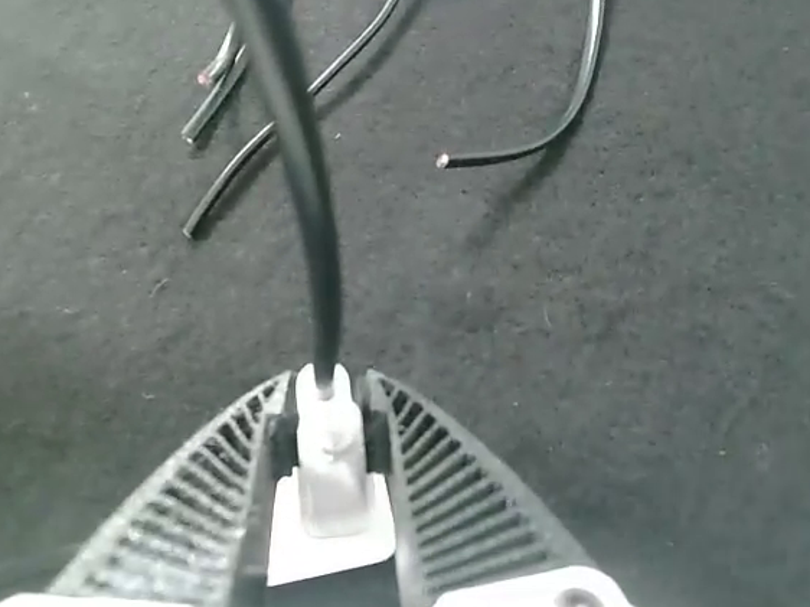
the depth at the white connector (inches)? Leave out the unit. -> 5
For a 0.9 inches opening, is the white connector narrow enough? -> Yes.
